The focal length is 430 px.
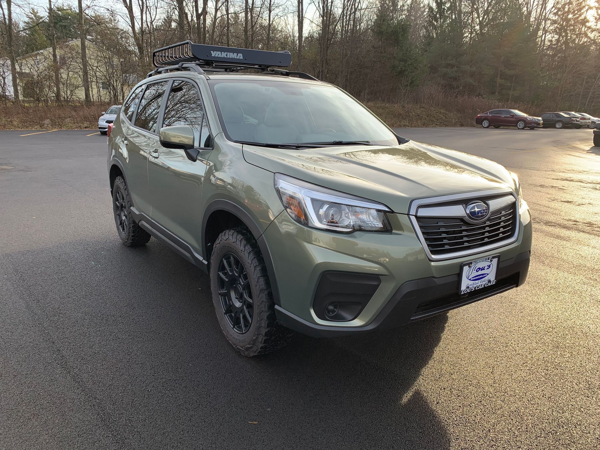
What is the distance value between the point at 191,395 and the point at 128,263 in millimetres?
2430

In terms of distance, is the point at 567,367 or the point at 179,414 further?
the point at 567,367

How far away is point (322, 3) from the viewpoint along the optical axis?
3212 cm

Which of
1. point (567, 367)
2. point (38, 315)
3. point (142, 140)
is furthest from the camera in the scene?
point (142, 140)

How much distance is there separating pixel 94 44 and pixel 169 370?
35.5m

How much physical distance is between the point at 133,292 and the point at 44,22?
121ft

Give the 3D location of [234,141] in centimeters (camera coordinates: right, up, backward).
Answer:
(-45, 58, -301)

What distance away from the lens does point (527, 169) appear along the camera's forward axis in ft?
37.7

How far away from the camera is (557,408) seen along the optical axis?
7.90 ft

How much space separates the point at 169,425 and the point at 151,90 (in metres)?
3.37

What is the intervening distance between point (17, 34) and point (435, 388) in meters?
37.5

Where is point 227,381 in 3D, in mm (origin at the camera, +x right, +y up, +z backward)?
(-441, -953, -2633)

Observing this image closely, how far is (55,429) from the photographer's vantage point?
2205 millimetres

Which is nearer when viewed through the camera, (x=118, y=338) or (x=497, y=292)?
(x=497, y=292)

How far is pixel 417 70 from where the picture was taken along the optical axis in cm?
3869

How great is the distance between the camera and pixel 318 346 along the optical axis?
9.99 feet

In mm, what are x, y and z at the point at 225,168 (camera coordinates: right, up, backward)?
(-494, 372, -2863)

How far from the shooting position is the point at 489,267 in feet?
8.18

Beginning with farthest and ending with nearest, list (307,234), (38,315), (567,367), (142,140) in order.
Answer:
(142,140) → (38,315) → (567,367) → (307,234)

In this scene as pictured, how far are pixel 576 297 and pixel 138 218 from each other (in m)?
4.18

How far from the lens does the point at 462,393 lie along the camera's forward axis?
2.54 m

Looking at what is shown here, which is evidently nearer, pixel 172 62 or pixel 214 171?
pixel 214 171

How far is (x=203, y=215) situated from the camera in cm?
308
